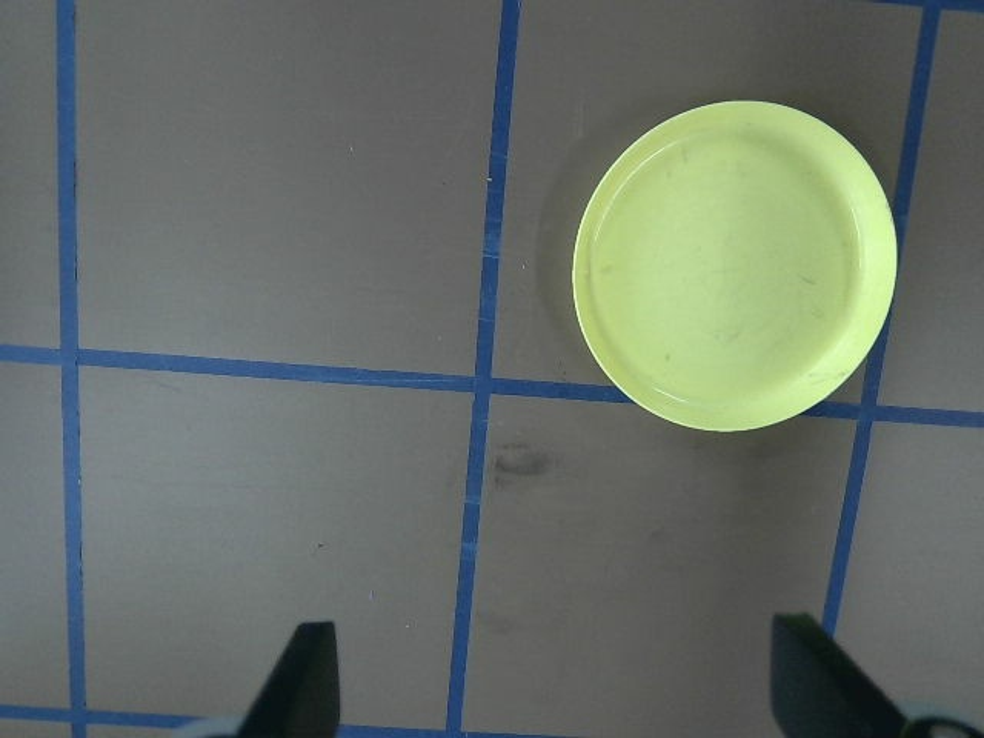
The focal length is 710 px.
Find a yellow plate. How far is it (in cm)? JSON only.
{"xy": [735, 246], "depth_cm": 41.4}
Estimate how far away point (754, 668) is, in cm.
46.8
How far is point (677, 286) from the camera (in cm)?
41.7
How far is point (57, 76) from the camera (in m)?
0.391
